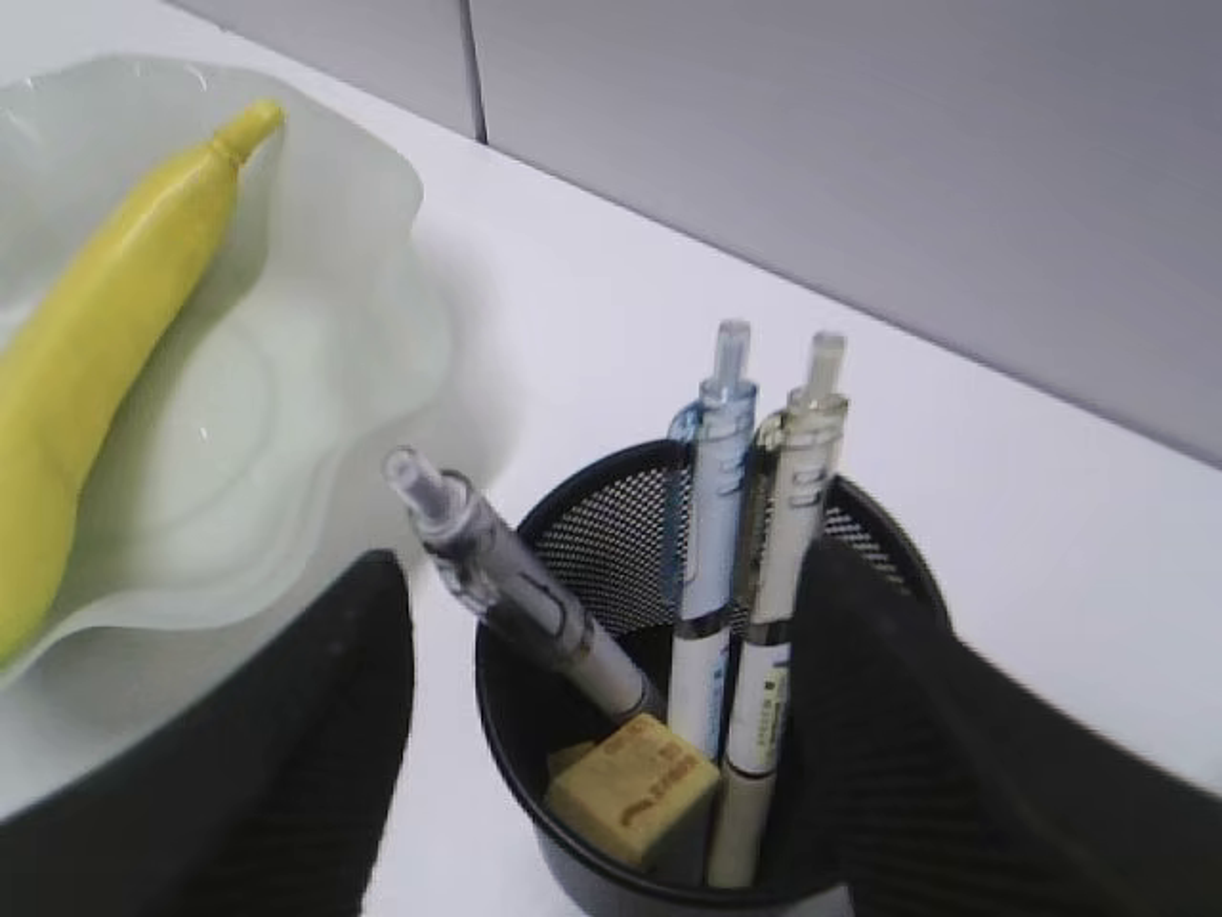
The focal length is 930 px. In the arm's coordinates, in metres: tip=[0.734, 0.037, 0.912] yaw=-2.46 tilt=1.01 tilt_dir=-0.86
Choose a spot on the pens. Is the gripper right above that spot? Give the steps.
Pens: at (715, 545)
Going straight down, the gripper lands at: (620, 746)
Gap right in the image ≈ 0.017 m
Gap up in the image ≈ 0.023 m
Image right, in the arm's axes = (cos(yaw), sin(yaw)) = (cos(-2.46), sin(-2.46)) = (-0.777, -0.630)
Image up, in the arm's axes = (-sin(yaw), cos(yaw)) = (0.630, -0.777)
Move = gap right × image right + gap up × image up = 0.017 × (-0.777, -0.630) + 0.023 × (0.630, -0.777) = (0.001, -0.029) m
New position = tip + move = (0.734, 0.037) + (0.001, -0.029) = (0.735, 0.008) m
Length of the move = √(0.001² + (-0.029)²) = 0.029 m
Lined up (within 0.02 m)? 0.029 ≥ 0.02, so no
